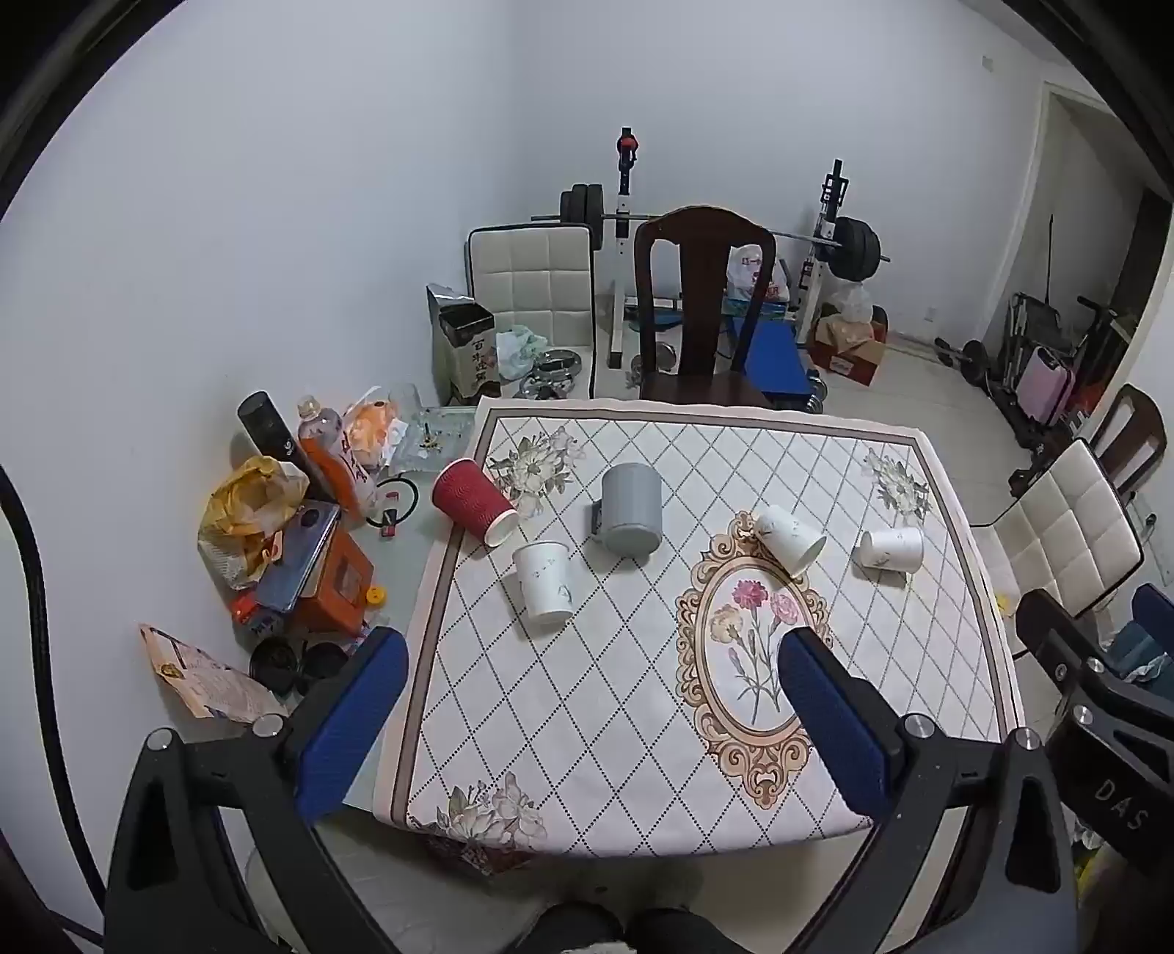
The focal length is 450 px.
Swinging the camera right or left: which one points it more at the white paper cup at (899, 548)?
right
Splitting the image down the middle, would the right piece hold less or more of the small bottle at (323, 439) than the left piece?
less
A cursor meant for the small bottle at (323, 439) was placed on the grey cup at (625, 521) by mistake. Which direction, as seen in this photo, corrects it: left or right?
left
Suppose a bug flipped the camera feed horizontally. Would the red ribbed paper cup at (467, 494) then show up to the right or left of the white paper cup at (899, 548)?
right
